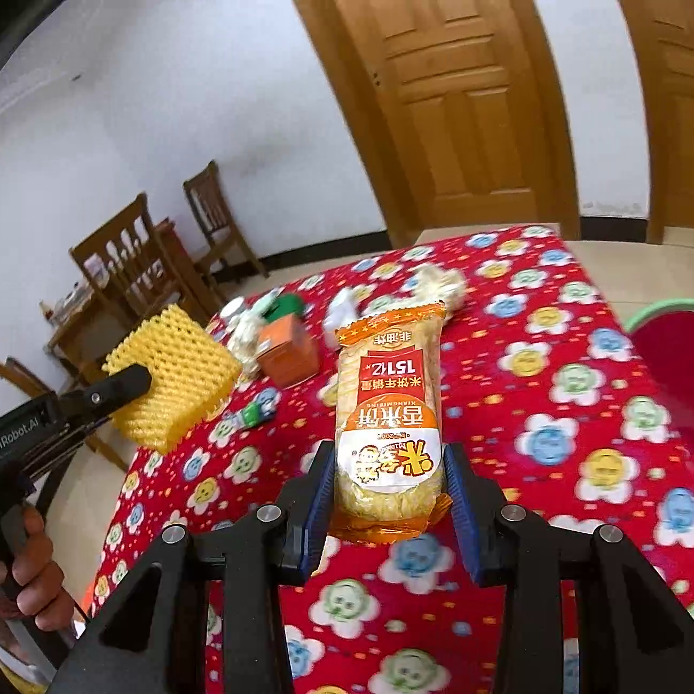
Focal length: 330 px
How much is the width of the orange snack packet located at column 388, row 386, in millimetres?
About 37mm, judging by the image.
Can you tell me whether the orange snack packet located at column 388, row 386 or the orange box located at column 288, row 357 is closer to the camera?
That would be the orange snack packet.
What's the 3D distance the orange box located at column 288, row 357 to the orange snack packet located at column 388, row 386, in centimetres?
About 19.5cm, straight-line.
